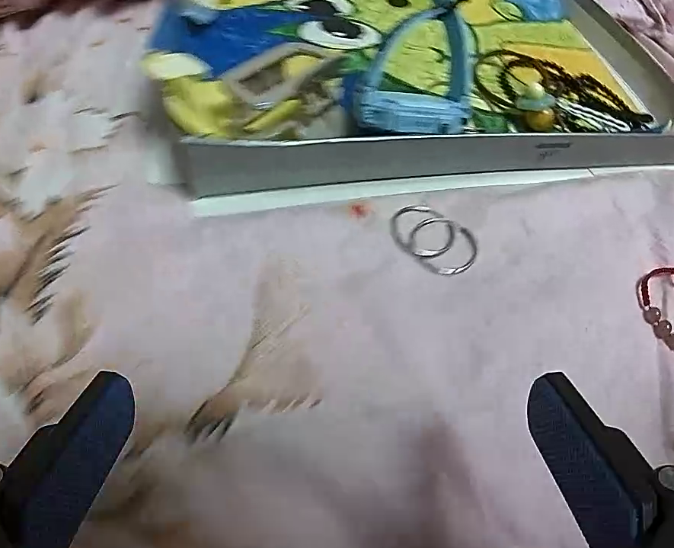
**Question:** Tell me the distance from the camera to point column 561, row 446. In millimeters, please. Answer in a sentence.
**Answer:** I'd say 91 mm.

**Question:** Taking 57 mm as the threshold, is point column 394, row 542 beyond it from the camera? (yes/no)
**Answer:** Yes.

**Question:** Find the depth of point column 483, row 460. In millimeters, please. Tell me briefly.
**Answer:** Maybe 147 mm.

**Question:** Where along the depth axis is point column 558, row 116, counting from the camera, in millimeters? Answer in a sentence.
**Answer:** Point column 558, row 116 sits about 251 mm away.

